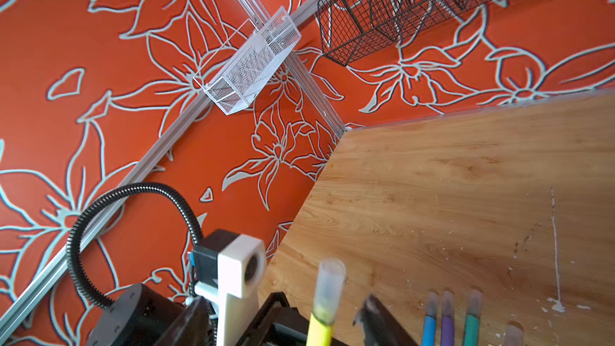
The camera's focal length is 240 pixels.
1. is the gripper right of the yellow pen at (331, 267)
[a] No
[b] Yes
[a] No
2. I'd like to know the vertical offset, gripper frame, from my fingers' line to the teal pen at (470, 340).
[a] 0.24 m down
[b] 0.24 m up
[a] 0.24 m down
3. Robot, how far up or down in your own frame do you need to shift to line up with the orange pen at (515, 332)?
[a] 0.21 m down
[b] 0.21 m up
[a] 0.21 m down
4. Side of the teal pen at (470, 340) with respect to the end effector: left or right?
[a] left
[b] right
[b] right
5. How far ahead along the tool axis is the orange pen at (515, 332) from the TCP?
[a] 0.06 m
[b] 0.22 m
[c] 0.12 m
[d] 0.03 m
[c] 0.12 m
